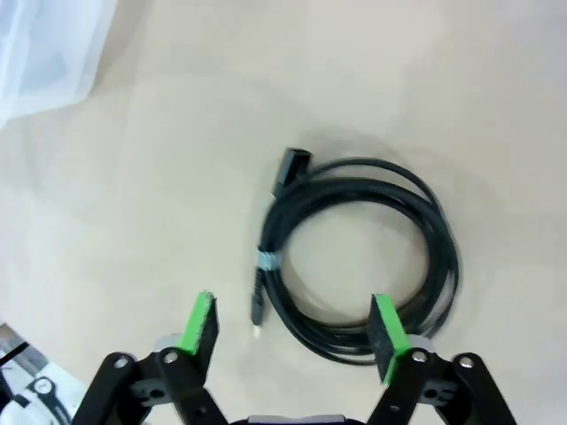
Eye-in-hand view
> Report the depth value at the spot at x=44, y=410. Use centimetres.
41 centimetres
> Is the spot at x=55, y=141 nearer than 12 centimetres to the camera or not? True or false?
False
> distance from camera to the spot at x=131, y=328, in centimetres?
28 centimetres
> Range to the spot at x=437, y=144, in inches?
7 inches
